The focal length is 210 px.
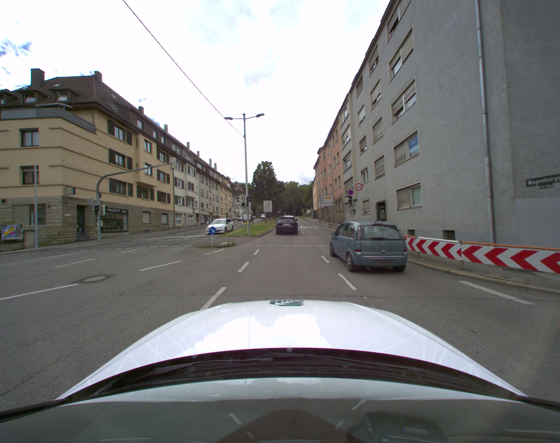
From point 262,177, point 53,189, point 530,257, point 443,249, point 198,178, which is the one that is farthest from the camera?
point 198,178

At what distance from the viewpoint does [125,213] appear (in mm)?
23478

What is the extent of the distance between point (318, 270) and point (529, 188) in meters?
7.31

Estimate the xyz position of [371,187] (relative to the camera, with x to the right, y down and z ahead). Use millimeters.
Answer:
(7115, -2621, 16942)

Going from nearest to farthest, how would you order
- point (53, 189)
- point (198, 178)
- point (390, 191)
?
1. point (390, 191)
2. point (53, 189)
3. point (198, 178)

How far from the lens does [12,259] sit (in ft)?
33.0

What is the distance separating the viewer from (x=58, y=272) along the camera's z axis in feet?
22.1

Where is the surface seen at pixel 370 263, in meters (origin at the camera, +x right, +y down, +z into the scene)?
(2.36, 1.15, 5.71)

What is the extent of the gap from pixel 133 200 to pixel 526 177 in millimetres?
31096

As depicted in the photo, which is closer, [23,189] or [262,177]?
[23,189]

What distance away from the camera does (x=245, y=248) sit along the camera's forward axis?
11.1 meters

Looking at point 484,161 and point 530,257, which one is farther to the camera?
point 484,161

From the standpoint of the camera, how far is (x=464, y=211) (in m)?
8.19

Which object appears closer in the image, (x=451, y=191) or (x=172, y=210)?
(x=451, y=191)

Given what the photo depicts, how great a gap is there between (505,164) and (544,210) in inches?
69.0

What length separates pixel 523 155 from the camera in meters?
6.40

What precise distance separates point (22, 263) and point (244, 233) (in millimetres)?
11280

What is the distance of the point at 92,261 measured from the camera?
8337mm

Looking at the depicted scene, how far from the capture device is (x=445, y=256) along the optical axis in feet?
22.8

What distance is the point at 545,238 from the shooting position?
634 centimetres

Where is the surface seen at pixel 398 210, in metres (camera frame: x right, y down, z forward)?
(7.12, -0.61, 12.98)

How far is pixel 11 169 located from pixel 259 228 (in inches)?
812

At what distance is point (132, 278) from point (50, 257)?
814cm
